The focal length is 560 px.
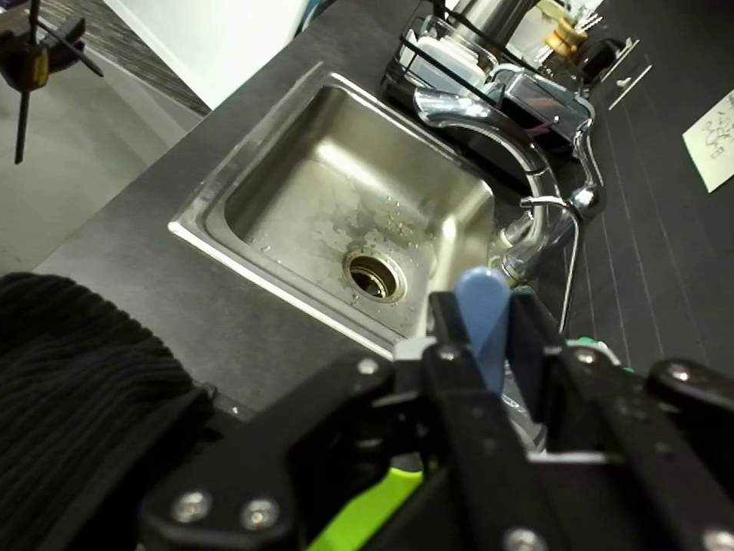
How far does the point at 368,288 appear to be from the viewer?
90.8cm

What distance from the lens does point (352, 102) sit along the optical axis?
0.990m

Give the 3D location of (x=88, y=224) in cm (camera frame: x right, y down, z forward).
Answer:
(-26.7, -4.9, 54.9)

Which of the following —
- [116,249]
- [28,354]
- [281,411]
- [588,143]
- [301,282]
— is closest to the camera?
[281,411]

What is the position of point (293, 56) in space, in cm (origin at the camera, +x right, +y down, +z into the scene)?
(-12.5, -37.4, 96.0)

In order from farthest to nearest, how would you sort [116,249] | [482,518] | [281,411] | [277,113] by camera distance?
[277,113]
[116,249]
[281,411]
[482,518]

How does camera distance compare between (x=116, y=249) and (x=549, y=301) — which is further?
(x=549, y=301)

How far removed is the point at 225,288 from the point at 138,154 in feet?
4.617

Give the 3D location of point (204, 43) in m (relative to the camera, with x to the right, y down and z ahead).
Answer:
(-0.511, -0.733, 1.788)

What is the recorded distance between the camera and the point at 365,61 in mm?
1088

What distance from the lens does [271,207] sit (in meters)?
0.871

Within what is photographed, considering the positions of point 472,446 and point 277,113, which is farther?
point 277,113

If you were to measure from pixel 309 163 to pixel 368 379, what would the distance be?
92.3 cm

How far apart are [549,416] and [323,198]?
85.9 cm

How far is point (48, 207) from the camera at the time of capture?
1.526 metres

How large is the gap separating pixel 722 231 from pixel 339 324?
47.6 centimetres

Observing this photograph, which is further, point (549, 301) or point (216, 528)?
point (549, 301)

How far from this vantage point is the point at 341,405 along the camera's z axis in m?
0.106

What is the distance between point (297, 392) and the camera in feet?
0.362

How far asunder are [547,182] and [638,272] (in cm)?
19.0

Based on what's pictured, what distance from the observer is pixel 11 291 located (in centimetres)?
24.4

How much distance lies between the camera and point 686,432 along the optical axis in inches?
4.58

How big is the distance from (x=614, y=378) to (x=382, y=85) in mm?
964
